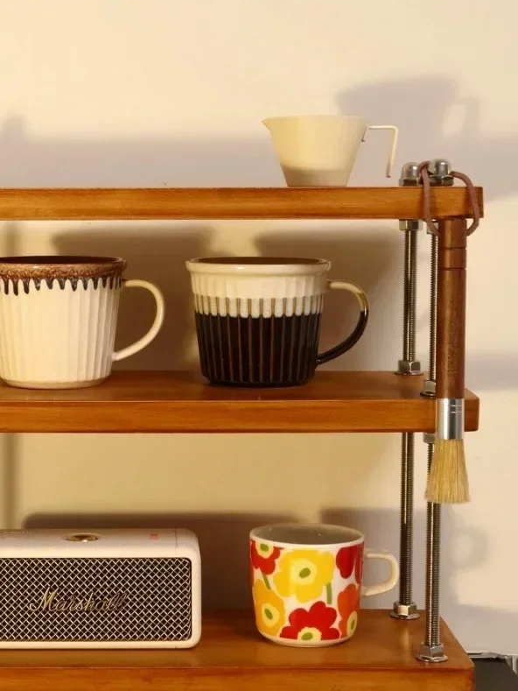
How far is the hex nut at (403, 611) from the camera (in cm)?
122.6
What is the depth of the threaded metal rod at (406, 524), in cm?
122.6
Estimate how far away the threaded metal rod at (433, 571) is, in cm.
114.2
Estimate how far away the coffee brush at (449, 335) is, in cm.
108.9
